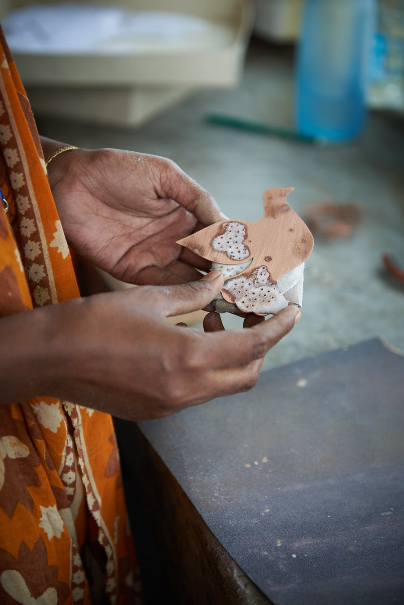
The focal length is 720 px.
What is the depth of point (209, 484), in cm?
53.9
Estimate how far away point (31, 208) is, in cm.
46.7
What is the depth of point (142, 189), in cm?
56.8
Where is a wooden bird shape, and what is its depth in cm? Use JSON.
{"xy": [256, 253], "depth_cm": 54.8}
